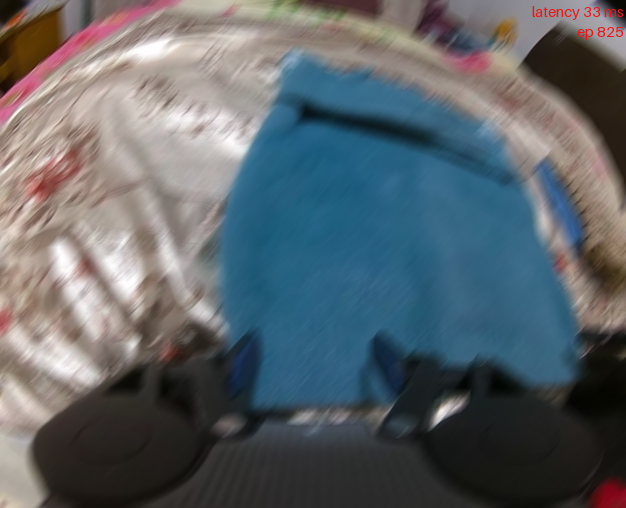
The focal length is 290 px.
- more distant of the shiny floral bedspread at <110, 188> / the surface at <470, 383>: shiny floral bedspread at <110, 188>
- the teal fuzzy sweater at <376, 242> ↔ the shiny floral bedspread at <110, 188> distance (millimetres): 235
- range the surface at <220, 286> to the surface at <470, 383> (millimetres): 146
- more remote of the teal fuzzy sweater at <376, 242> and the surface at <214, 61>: surface at <214, 61>
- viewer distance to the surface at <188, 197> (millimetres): 211
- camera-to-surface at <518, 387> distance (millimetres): 68
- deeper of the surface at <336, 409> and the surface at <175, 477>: surface at <336, 409>
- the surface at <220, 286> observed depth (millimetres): 173
